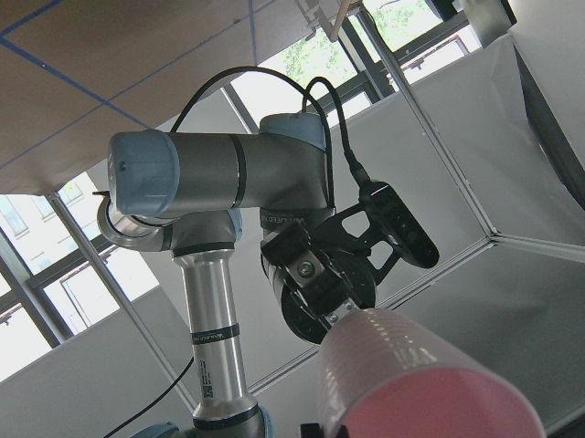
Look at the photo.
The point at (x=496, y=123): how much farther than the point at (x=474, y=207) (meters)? Around 1.41m.
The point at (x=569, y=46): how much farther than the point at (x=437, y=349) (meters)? Around 2.18m.
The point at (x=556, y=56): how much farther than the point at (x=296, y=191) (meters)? Around 2.03m.
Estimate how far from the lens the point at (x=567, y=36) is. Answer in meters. Around 2.30m.
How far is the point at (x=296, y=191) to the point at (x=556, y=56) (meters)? Around 2.71m.
